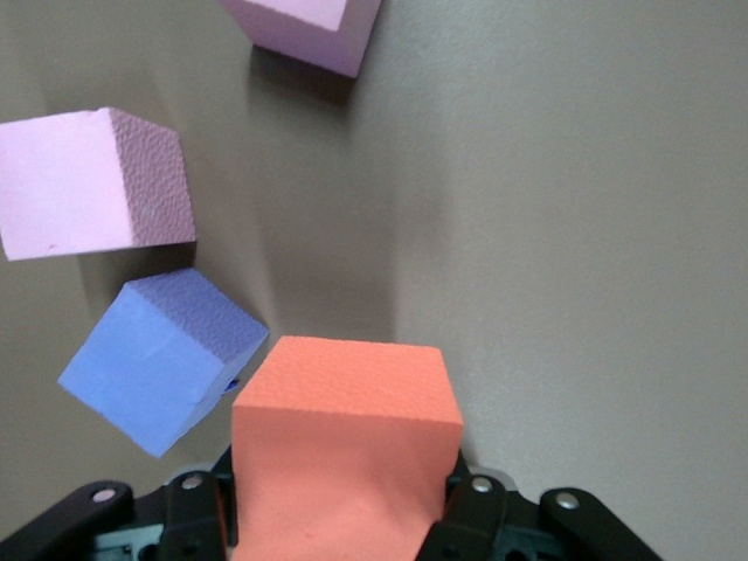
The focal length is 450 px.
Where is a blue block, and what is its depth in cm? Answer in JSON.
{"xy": [172, 341], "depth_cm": 20.4}
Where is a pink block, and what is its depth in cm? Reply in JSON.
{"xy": [95, 181], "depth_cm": 19.6}
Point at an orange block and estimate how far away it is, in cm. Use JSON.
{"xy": [346, 429], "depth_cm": 11.5}
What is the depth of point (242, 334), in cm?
23.6
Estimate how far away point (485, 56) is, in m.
0.23
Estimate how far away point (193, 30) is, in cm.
24.1
